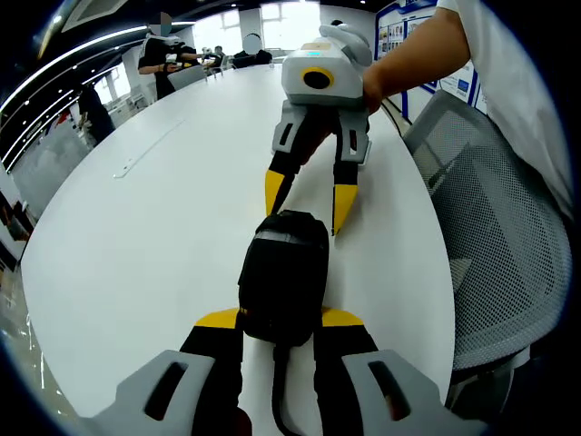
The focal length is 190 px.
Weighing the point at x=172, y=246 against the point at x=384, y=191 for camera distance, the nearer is the point at x=172, y=246.
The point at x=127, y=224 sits twenty-two centimetres from the camera.
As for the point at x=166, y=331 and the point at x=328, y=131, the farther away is the point at x=328, y=131.
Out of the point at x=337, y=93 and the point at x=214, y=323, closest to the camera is the point at x=214, y=323.
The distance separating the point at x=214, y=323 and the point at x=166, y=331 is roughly ten centimetres.
